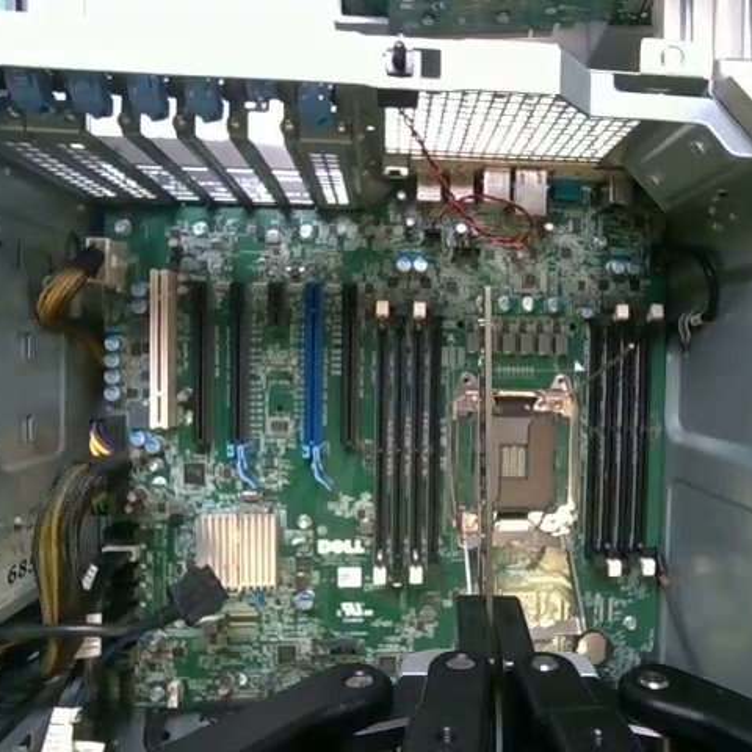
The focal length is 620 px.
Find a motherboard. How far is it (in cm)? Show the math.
Position in the image: (295, 351)
Endpoints: (141, 458), (660, 425)
Span in the image = sqrt((660 - 141)^2 + (458 - 425)^2) = 520 px
True span: about 30.2 cm
Distance = focal length * true span / span in the image = 620 * 30.2 / 520 = 36.0 cm
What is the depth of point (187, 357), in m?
0.34
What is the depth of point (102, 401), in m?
0.35
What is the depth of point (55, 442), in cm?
30.6
